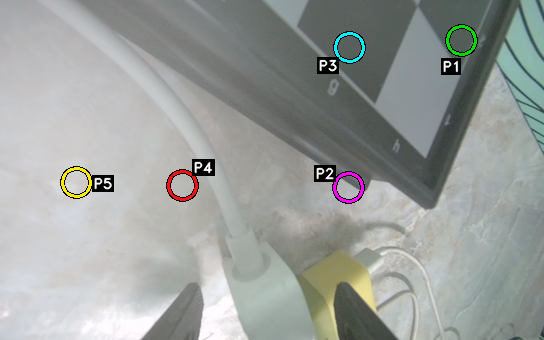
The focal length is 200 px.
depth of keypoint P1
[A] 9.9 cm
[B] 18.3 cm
A
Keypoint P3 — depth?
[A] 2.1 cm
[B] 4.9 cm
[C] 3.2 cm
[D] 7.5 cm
D
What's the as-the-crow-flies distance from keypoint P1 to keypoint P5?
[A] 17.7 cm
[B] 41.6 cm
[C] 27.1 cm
A
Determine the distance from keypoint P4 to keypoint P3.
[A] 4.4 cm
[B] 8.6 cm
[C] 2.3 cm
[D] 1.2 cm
B
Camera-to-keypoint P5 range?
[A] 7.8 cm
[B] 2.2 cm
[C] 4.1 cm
A
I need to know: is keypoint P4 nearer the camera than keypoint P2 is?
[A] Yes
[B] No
A
